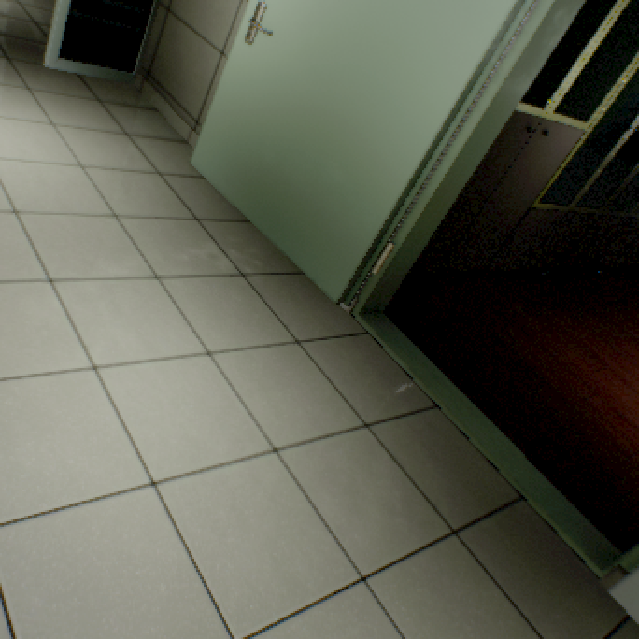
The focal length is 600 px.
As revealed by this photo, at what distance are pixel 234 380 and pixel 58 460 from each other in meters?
0.80

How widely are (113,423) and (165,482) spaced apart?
0.27 m

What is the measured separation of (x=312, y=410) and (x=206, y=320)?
23.5 inches

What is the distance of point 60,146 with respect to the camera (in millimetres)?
3193

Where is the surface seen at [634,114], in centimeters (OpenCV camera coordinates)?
(194, -130, 405)

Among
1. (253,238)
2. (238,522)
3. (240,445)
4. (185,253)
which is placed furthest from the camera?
(253,238)

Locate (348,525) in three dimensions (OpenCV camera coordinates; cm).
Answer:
(8, 68, 206)

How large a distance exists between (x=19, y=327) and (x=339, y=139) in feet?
5.83

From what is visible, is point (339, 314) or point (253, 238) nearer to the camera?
point (339, 314)

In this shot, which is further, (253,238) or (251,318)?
(253,238)

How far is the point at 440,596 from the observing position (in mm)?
2015

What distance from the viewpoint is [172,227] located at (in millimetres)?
3061

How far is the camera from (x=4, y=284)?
2137 millimetres

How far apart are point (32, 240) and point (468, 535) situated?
2.09 meters

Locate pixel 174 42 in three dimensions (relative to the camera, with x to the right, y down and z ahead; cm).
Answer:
(-106, -202, 414)

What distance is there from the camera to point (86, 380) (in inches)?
77.9

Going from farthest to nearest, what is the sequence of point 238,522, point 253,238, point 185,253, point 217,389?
1. point 253,238
2. point 185,253
3. point 217,389
4. point 238,522

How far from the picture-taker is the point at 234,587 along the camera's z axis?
5.50 feet

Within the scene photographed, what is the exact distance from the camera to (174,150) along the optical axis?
3866 mm

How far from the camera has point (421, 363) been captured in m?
3.07

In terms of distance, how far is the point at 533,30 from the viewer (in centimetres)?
245

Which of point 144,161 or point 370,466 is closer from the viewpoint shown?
point 370,466

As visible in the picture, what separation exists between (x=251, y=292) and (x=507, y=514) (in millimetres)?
1441
